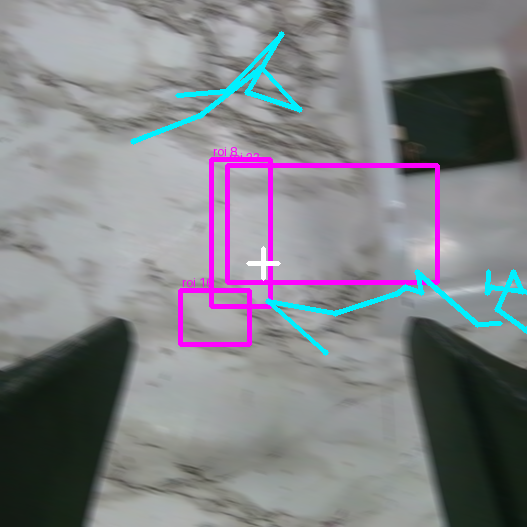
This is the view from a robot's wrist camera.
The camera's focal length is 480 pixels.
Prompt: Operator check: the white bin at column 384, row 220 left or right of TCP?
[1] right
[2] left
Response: 1

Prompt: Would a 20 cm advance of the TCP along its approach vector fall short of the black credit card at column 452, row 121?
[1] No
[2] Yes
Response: 1

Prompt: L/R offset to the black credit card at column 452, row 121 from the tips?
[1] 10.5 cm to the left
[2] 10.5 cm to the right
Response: 2

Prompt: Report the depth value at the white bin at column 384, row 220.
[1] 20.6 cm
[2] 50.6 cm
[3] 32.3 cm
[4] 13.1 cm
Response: 1

